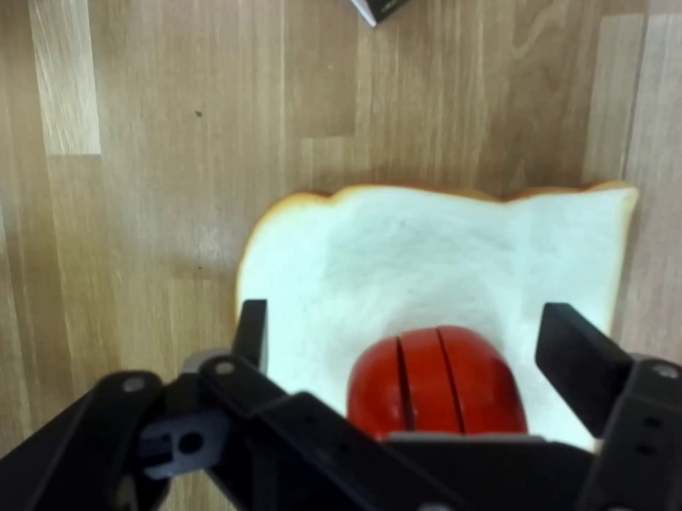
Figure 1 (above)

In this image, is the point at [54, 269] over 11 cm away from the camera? yes
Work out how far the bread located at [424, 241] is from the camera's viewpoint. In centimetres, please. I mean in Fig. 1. 17.7
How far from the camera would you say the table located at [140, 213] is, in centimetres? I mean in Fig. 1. 21.1
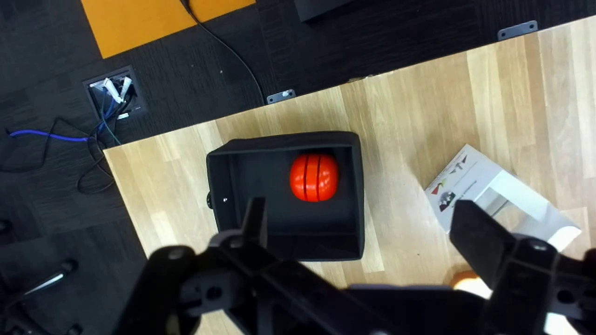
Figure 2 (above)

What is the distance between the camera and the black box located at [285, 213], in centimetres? 44.1
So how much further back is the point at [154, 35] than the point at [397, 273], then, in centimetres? 72.6
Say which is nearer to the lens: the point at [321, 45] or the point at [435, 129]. point at [435, 129]
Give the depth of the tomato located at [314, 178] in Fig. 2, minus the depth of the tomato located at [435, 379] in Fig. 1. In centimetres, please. 23.0
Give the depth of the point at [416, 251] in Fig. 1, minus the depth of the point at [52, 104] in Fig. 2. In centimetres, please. -117.0
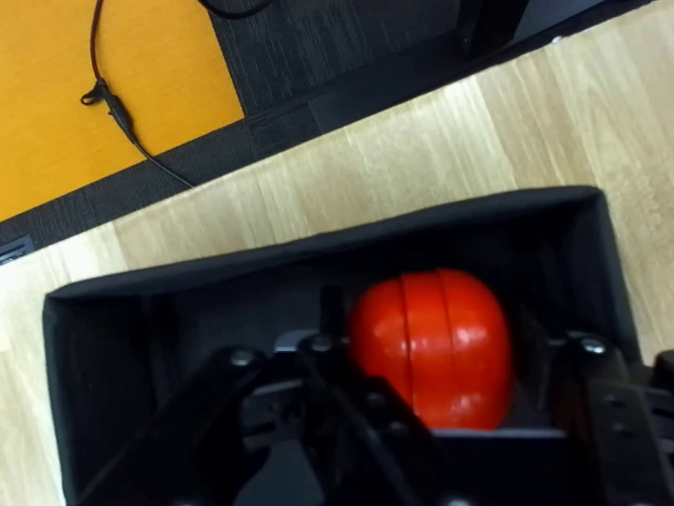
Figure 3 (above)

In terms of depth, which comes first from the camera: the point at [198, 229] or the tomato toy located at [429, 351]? tomato toy located at [429, 351]
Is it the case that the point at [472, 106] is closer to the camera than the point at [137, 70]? yes
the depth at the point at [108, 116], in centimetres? 100.5
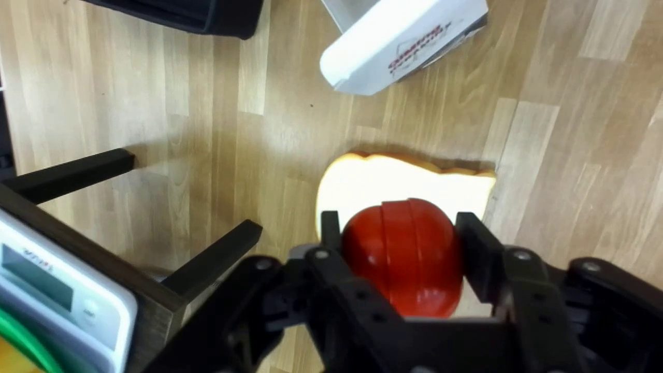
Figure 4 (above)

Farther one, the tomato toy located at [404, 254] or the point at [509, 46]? point at [509, 46]
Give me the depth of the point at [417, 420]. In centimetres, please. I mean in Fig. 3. 9.1
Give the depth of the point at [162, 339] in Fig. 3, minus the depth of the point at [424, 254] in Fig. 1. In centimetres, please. 3.1
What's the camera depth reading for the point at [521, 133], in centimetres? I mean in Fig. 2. 36.7
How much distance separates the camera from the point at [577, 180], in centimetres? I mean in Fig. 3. 19.4
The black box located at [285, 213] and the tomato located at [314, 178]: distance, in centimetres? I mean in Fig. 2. 9.4
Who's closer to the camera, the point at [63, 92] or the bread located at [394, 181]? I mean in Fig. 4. bread located at [394, 181]
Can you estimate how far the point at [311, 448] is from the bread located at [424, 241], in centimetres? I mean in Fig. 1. 10.4
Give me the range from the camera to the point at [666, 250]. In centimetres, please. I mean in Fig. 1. 18.6
